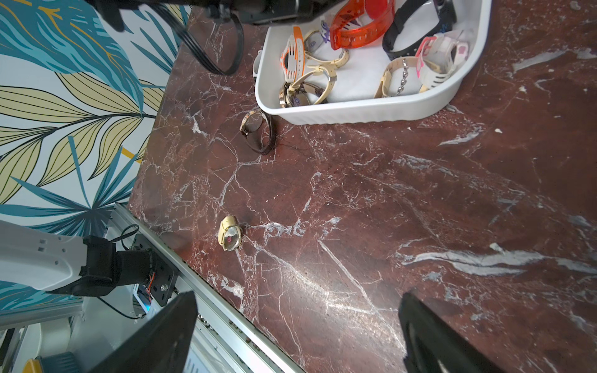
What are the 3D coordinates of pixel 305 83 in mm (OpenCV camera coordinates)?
(19, -137, 307)

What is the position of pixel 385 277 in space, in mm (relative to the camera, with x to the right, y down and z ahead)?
(99, 94, 225)

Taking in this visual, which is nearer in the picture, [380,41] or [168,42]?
[380,41]

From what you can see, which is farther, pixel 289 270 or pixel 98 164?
pixel 98 164

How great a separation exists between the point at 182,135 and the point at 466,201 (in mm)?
547

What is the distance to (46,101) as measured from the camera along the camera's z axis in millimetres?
495

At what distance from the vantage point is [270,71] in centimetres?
30.5

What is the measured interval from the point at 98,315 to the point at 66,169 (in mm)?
369

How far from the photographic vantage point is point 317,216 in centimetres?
28.0

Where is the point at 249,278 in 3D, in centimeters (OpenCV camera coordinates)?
(-6.7, 13.6, 32.0)

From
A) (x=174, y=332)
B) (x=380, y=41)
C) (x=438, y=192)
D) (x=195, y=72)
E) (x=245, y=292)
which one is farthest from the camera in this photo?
(x=195, y=72)

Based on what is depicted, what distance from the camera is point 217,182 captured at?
0.405m

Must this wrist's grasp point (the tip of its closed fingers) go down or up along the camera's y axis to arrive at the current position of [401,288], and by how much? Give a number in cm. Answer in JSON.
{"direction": "down", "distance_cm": 5.0}

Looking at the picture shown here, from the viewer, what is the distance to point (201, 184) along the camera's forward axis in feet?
1.415

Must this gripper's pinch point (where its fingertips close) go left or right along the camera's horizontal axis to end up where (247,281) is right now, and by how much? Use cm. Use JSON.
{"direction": "left", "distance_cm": 6.9}

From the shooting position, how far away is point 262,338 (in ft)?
0.951

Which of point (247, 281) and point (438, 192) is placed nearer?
point (438, 192)

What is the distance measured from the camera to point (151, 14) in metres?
0.618

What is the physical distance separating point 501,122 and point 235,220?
0.321 metres

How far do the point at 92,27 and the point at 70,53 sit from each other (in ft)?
0.277

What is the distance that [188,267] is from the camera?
40.8cm

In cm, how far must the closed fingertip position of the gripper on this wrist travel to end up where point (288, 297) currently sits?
20.7

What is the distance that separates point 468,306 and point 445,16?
268mm

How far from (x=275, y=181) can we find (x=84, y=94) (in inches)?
23.40

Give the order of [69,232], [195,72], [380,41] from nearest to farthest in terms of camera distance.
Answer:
[380,41], [195,72], [69,232]

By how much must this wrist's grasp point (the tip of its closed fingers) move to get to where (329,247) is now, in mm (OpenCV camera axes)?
(45, 24, 169)

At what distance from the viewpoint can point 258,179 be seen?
1.146ft
